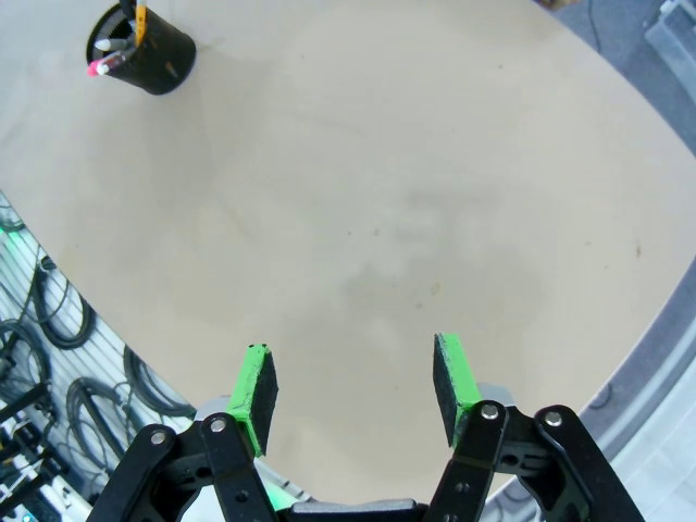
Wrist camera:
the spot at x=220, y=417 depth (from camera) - 0.096 metres
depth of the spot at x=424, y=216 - 0.366 metres
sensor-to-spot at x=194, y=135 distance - 0.382 metres
